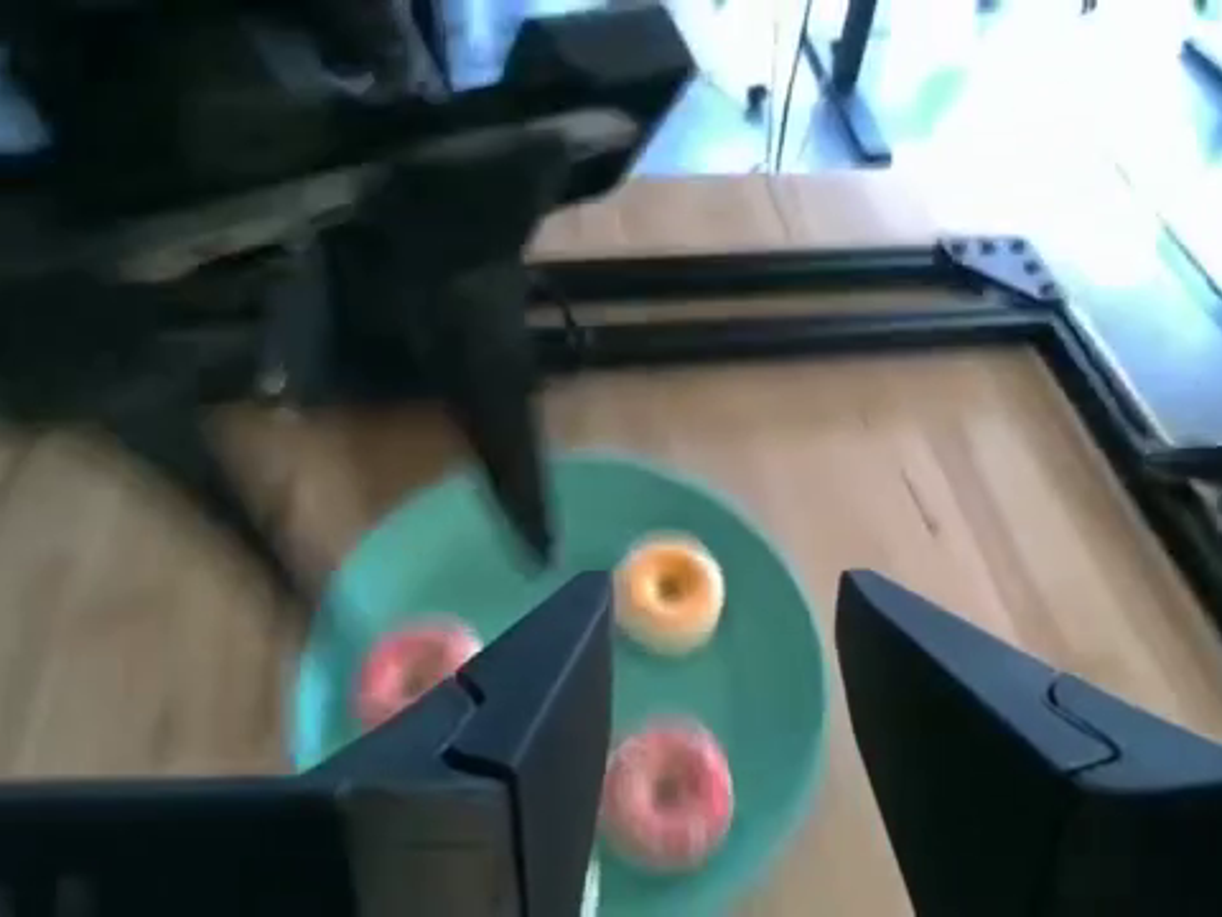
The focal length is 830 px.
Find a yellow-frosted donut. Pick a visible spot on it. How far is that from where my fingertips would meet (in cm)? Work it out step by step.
Where the fingertips would meet: pixel (739, 603), depth ≈ 10.9 cm
Yellow-frosted donut: pixel (665, 576), depth ≈ 31.7 cm
Forward = object depth - fingertip depth = 31.7 - 10.9 = 20.8 cm
Right of the fingertips ≈ -0.8 cm
Down from the fingertips ≈ 2.5 cm
Total distance = √(forward² + right² + down²) = √(20.8² + (-0.8)² + 2.5²) = 21.0 cm
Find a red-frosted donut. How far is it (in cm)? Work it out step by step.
Position in the image: (418, 658)
Edges: (357, 697), (465, 624)
Size in pixels = √((465 - 357)² + (697 - 624)²) = 130 px
Real size ≈ 4.3 cm
Distance = focal length · real size / size in pixels = 830 · 4.3 / 130 = 27.5 cm
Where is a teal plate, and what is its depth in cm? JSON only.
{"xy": [434, 564], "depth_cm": 32.4}
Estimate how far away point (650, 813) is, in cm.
26.4
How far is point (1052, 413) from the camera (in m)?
0.407
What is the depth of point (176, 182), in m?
0.136
